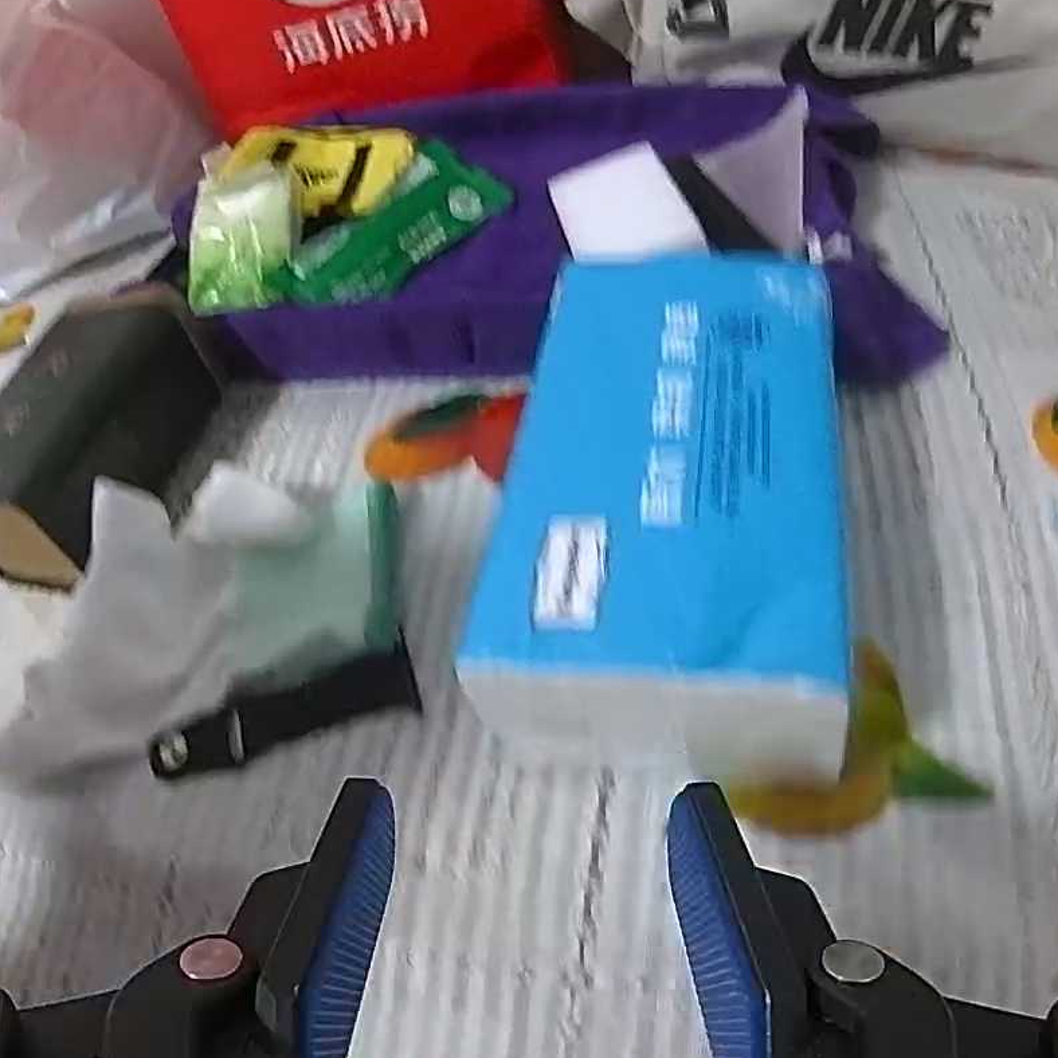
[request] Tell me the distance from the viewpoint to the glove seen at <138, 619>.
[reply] Looks like 25.9 cm.
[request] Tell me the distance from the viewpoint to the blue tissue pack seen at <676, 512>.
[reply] Looks like 18.8 cm.
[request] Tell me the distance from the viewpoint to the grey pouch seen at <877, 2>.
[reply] Looks like 30.7 cm.
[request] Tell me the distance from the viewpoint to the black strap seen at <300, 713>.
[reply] Looks like 24.8 cm.
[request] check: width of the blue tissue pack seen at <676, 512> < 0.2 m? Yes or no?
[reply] yes
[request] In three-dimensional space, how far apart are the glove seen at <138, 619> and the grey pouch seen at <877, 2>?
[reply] Looks like 43.2 cm.
